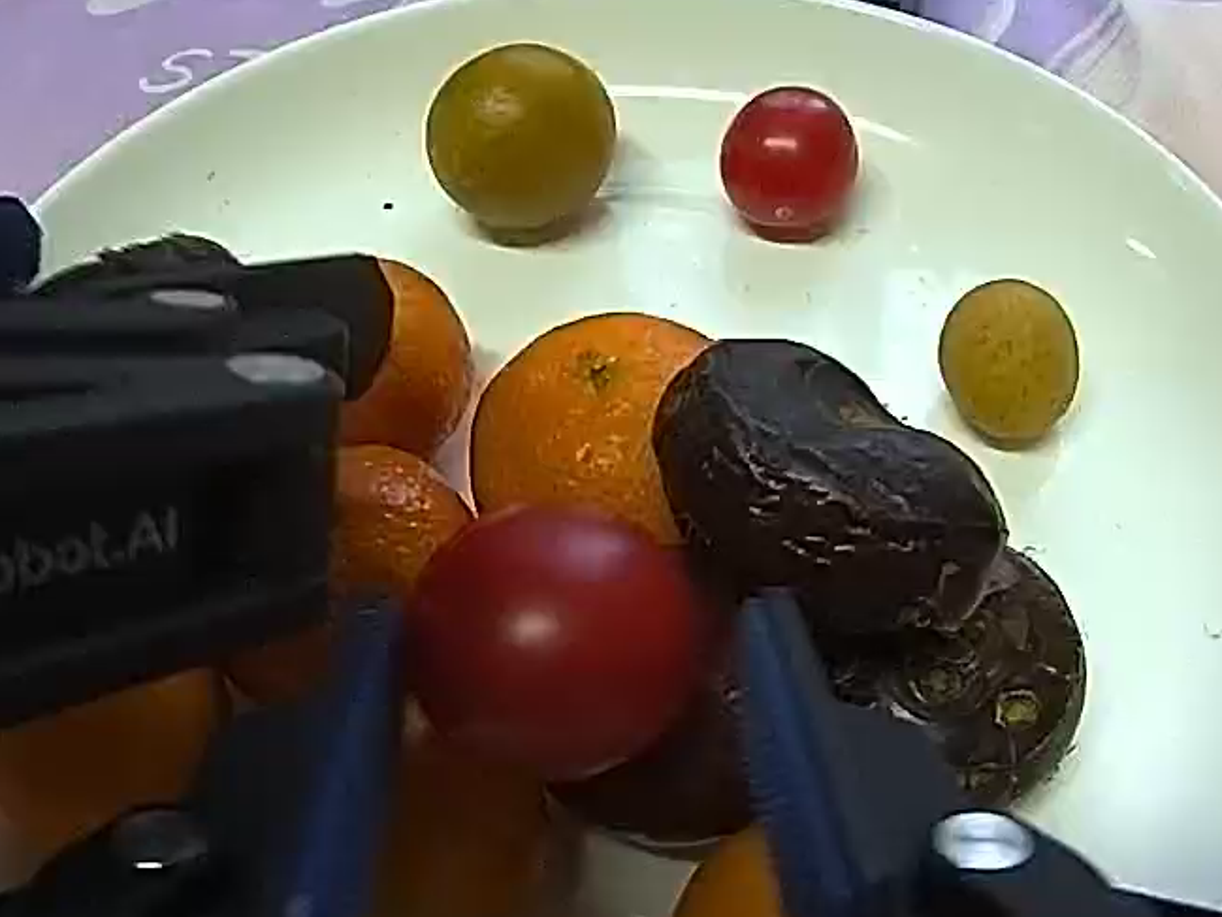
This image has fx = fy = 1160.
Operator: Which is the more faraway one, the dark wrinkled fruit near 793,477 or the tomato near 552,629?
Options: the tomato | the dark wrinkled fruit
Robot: the dark wrinkled fruit
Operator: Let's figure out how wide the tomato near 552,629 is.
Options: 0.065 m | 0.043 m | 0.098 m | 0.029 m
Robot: 0.029 m
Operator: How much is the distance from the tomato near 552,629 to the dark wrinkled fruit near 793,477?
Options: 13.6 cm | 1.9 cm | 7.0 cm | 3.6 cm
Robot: 3.6 cm
